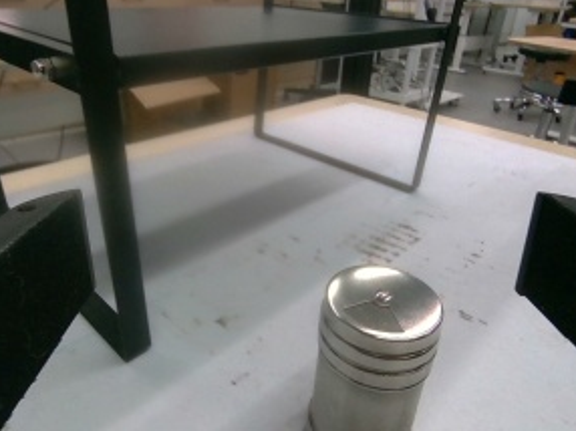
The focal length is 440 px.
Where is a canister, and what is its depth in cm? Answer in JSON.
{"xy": [375, 361], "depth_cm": 13.9}
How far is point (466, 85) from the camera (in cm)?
409.4
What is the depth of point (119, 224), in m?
0.186
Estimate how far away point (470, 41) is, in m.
4.699
